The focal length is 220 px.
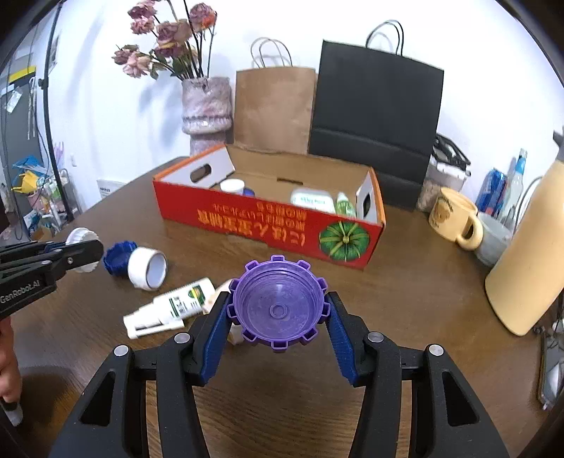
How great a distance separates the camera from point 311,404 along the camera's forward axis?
13.2 cm

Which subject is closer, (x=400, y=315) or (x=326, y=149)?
(x=400, y=315)

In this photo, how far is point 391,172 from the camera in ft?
1.248

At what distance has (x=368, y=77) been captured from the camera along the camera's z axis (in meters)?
0.296

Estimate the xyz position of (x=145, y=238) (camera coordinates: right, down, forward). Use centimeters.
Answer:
(-19.9, -0.1, 27.8)

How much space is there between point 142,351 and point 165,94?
763mm

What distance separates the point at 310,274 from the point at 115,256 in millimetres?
260

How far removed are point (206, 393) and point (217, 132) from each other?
1.721 feet

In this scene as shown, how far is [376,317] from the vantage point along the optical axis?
0.657ft

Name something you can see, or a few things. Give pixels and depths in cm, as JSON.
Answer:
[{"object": "purple cap", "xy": [279, 303], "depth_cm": 11.1}]

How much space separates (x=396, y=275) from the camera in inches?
9.90

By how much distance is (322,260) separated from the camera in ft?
0.876

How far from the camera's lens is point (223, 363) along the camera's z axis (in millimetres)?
157

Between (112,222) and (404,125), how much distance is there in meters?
0.571

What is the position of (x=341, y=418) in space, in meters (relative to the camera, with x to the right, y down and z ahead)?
(0.049, 0.140, 0.121)

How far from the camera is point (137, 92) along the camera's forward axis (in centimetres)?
53.2

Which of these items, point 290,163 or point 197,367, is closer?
point 197,367
